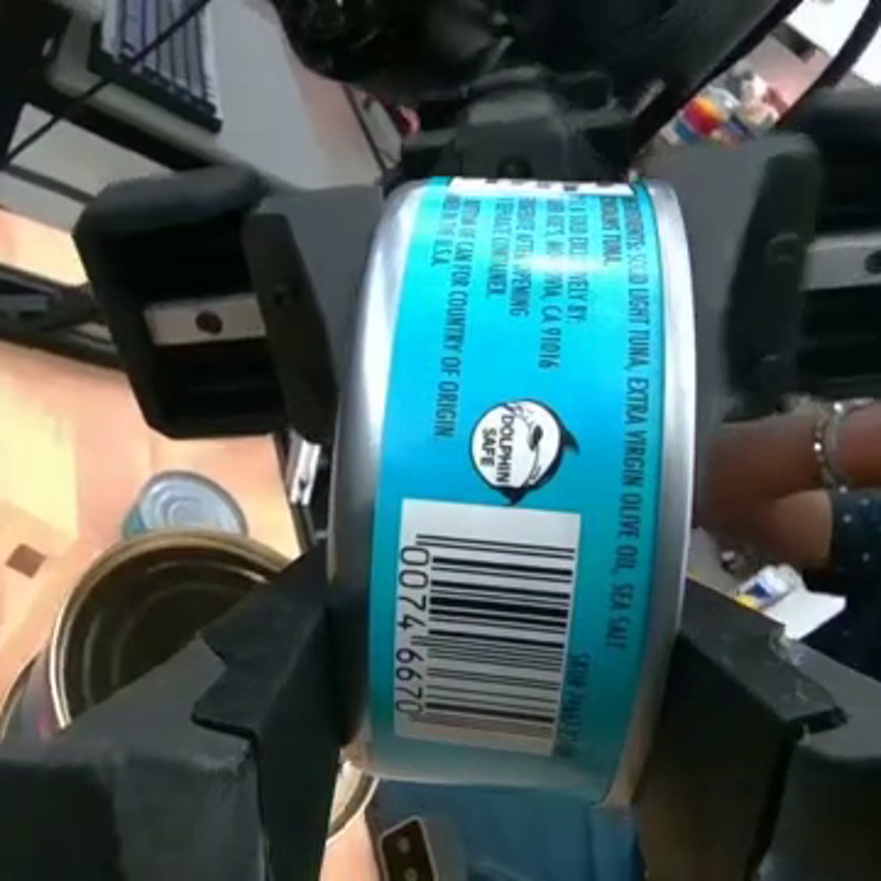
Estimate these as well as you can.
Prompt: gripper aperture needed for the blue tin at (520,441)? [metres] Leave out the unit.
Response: 0.034

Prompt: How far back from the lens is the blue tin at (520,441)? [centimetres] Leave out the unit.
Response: 7.6

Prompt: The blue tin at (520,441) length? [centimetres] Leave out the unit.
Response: 6.7

